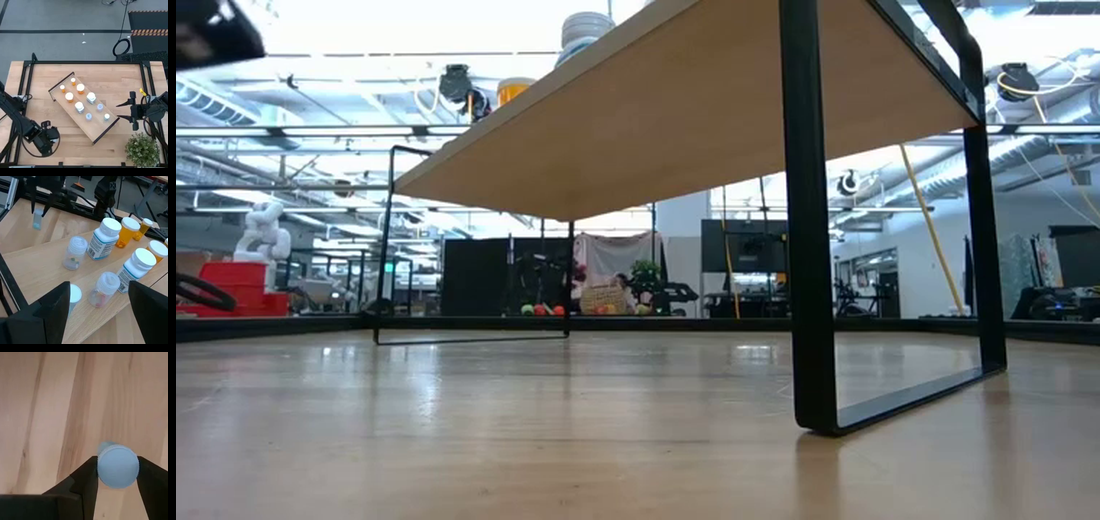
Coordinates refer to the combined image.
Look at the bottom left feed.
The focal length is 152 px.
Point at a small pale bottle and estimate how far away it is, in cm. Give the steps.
Pixel: (118, 465)
Edge pixels: (118, 444), (118, 488)
Size in the image = 488 - 444 = 44 px
True size ≈ 2.9 cm
Depth = focal length × true size / size in the image = 152 × 2.9 / 44 = 10.0 cm
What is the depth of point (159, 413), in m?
0.220
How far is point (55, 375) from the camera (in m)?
0.198
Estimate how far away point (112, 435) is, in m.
0.209
